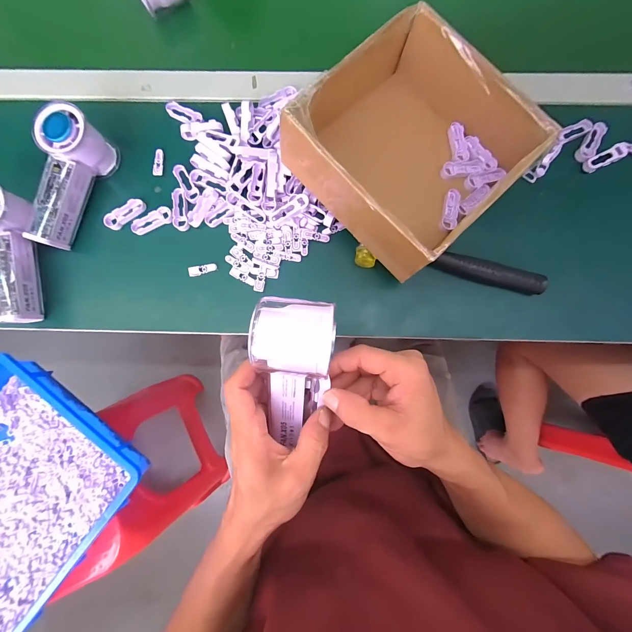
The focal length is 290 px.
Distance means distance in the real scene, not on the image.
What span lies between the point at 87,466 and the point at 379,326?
0.62 metres

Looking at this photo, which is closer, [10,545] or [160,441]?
[10,545]

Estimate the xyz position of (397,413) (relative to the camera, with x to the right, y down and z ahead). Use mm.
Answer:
(64, 76, 226)

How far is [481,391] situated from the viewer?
94.2 centimetres

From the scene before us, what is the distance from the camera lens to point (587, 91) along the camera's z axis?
545mm

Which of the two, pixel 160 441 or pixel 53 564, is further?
pixel 160 441

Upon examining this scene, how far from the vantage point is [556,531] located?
27.7cm

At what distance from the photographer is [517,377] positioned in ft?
2.43

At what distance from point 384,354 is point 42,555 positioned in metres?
0.75

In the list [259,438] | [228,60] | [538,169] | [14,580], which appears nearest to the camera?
[259,438]

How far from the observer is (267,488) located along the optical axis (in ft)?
0.73

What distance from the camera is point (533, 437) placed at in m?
0.77

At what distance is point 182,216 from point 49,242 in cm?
14.6

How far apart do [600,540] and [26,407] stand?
88.21 inches

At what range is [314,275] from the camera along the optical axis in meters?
0.35

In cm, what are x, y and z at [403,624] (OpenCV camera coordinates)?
(6.4, 22.3, 21.1)

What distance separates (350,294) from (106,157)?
0.34 metres

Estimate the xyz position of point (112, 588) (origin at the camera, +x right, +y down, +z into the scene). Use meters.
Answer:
(-0.704, 0.944, 1.008)

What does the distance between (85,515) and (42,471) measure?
0.390 feet

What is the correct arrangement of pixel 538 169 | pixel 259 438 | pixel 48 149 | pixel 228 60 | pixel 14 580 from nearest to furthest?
1. pixel 259 438
2. pixel 48 149
3. pixel 538 169
4. pixel 14 580
5. pixel 228 60

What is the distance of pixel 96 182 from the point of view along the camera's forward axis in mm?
365

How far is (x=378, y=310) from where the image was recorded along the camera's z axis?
0.34 m

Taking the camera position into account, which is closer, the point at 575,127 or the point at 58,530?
the point at 575,127
